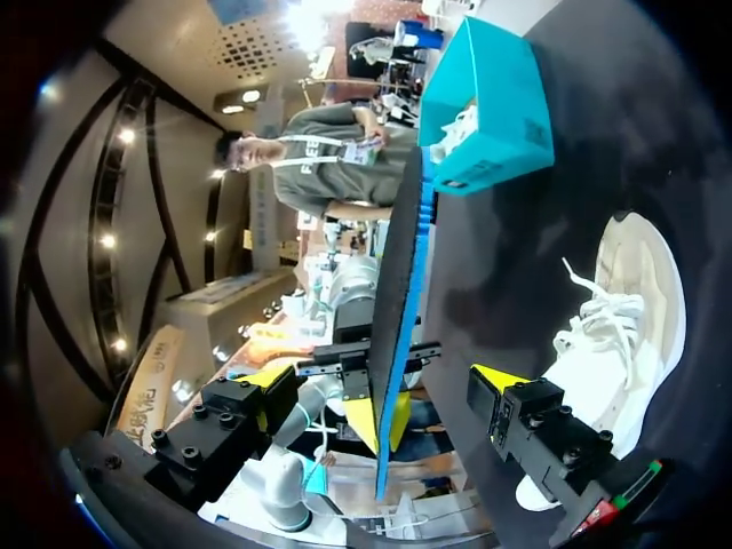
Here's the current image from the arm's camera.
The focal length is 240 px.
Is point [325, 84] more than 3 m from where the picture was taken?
Yes
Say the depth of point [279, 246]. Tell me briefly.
About 6.6 m.
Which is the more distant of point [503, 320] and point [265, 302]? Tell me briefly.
It would be point [265, 302].
